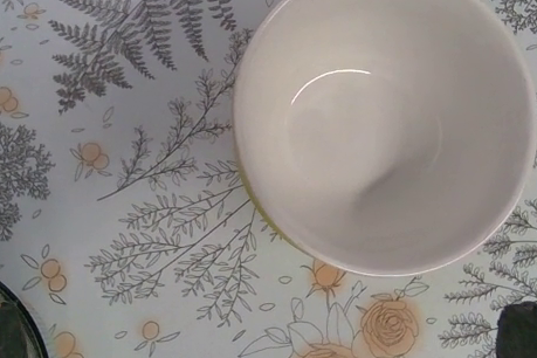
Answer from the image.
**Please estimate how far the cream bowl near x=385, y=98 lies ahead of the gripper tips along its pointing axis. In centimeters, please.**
roughly 15.3 cm

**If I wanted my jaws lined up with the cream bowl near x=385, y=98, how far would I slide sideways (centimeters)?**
right: 6.0 cm

